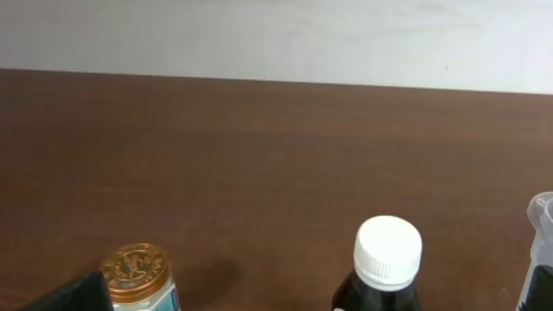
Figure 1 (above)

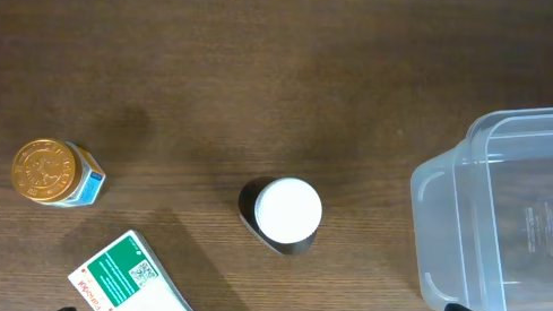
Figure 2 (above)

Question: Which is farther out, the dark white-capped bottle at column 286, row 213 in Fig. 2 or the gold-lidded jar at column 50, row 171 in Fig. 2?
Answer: gold-lidded jar

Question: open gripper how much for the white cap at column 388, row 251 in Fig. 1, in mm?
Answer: 28

